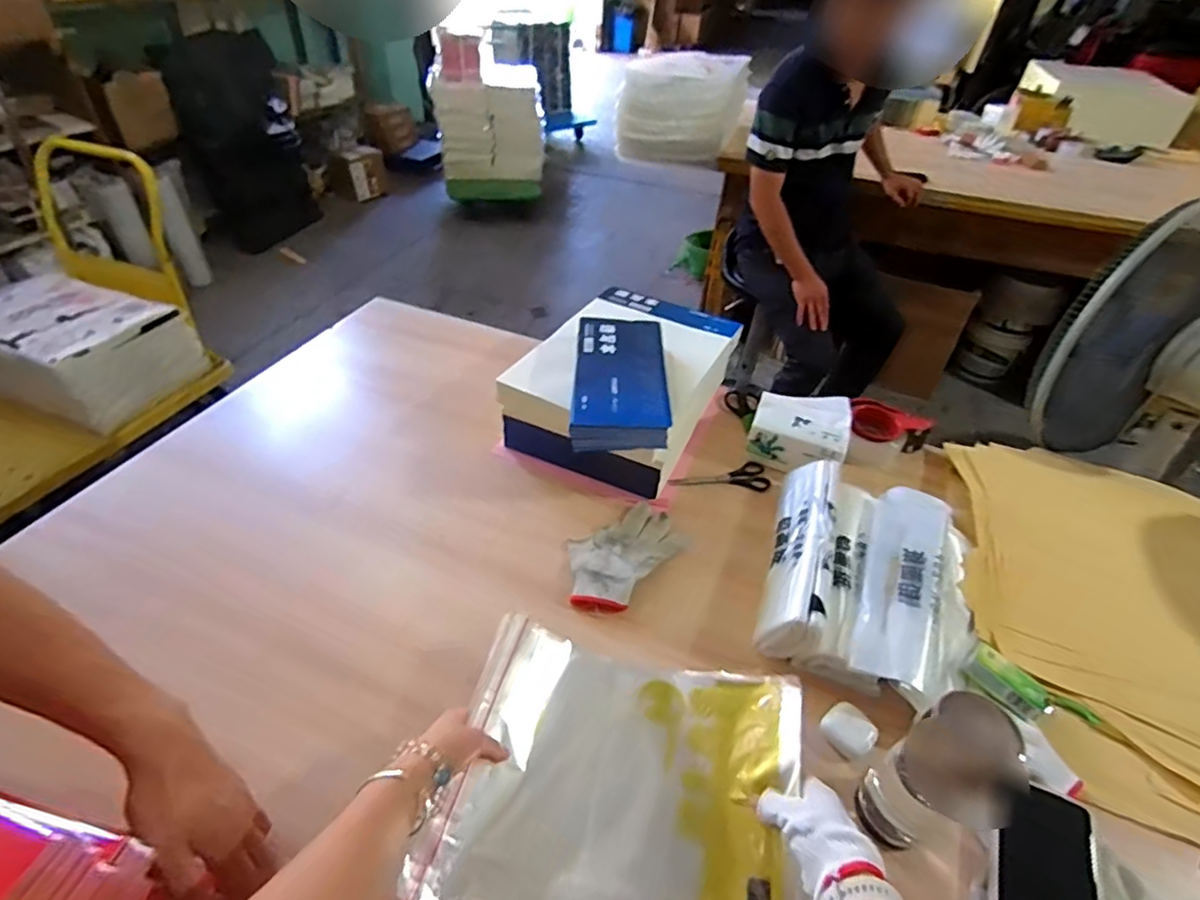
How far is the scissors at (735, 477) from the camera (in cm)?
91.5
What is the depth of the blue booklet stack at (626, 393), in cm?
85.1
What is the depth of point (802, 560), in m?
0.729
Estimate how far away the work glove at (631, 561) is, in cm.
77.7
